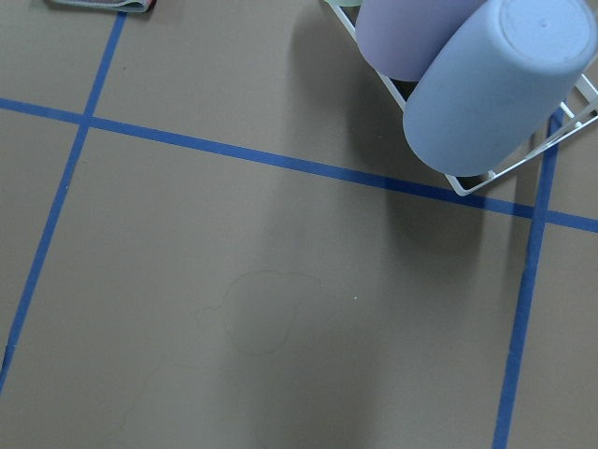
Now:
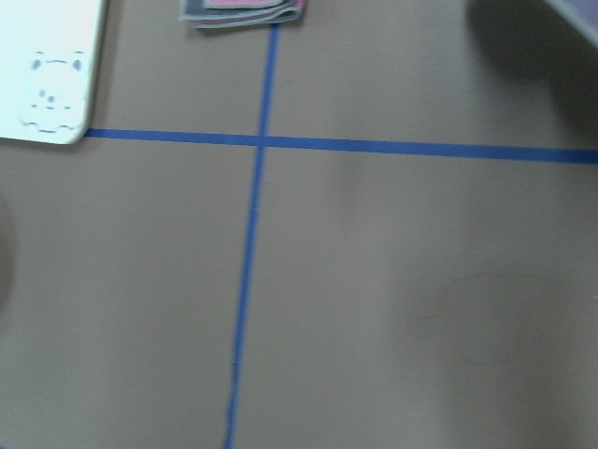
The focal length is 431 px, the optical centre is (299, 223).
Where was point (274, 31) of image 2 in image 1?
[121, 19]
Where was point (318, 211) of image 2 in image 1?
[129, 197]
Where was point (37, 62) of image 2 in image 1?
out of view
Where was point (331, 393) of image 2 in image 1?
[108, 383]
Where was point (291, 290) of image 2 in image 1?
[87, 273]
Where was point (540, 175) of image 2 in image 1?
[327, 189]
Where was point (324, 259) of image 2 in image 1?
[127, 245]
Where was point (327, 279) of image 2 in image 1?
[126, 265]
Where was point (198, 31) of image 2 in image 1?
[44, 2]
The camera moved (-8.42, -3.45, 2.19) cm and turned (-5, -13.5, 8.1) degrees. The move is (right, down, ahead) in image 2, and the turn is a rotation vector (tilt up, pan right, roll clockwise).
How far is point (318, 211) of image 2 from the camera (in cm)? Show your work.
Match in image 1: (129, 197)
Lens distortion: small
With the camera's turn undone = (129, 197) rotated by (5, 13.5, -8.1) degrees = (233, 178)
Disparity in x = 233 - 318 = -85 px
Pixels from centre = 233 - 299 = -66 px
Depth = (focal length × move right - pixels from centre × move ahead) / disparity = (431 × (-8.42) - (-66) × 2.19) / (-85) = (-3629.02 - (-144.54)) / (-85) = -3484.48 / (-85) = 41.0 cm
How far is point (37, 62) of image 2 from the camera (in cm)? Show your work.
Match in image 1: out of view, so can't triangulate
Depth by eye ≈ 54.1 cm
